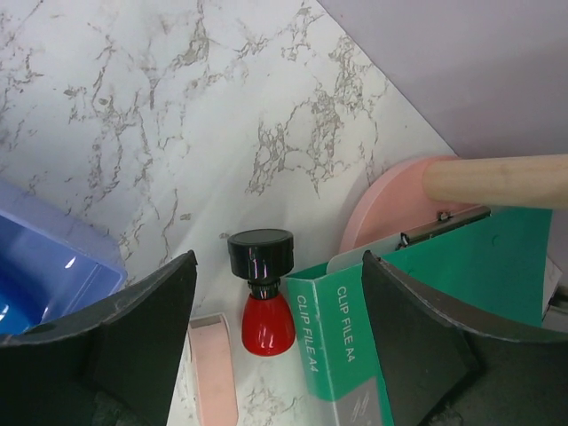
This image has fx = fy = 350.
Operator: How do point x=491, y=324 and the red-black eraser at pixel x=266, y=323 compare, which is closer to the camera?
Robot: point x=491, y=324
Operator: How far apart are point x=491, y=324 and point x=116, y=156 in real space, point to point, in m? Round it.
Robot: 0.20 m
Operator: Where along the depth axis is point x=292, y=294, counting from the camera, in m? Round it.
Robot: 0.22 m
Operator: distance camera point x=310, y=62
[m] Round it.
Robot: 0.24 m
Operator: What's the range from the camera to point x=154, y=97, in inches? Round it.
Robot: 8 in
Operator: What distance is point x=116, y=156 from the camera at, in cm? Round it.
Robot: 20 cm
